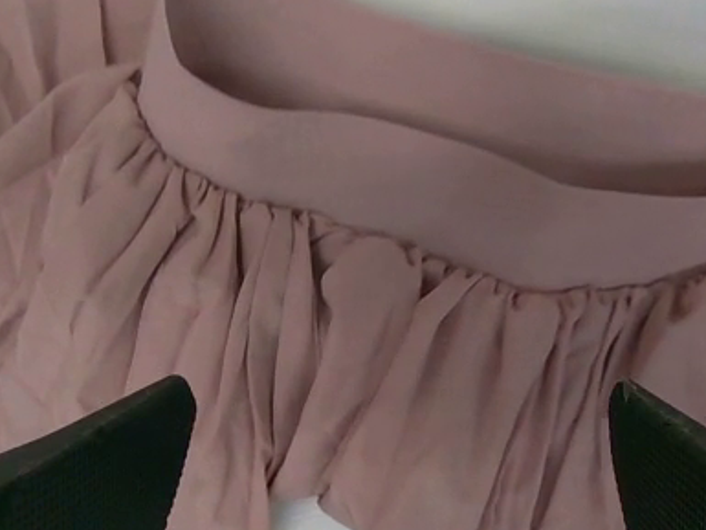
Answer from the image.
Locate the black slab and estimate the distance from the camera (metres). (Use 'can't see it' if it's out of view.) can't see it
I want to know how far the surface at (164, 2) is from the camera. 0.222 m
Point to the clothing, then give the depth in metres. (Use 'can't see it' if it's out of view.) (444, 283), 0.233 m
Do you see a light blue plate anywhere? no
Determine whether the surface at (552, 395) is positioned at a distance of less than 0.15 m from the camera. no
